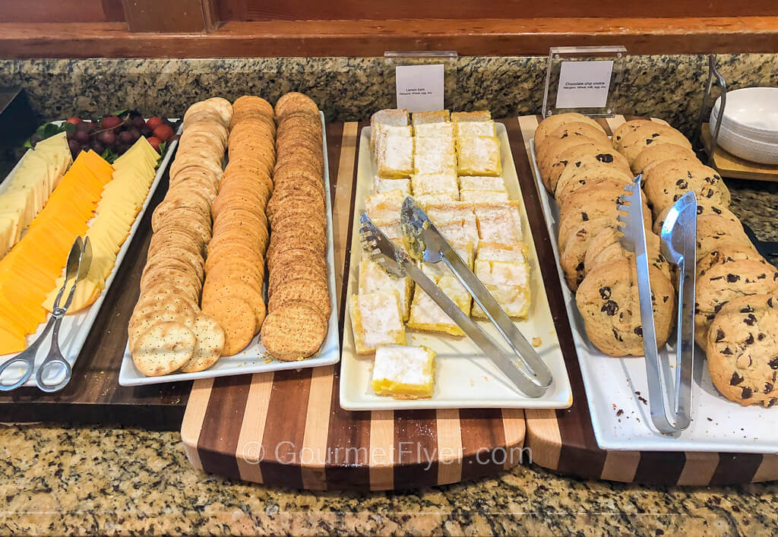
The metal tong at (686, 263) less wide than 0.09 m? yep
Tell me if the lemon bar at (504, 276) would slide into a 0.029 m opening without touching the sides. nope
How much is the width of the chocolate chip cookie at (622, 307)? roughly 0.083 m
Measure the width of the cracker at (163, 349) from the image. roughly 0.056 m
longest dimension the lemon bar at (504, 276) roughly 0.071 m
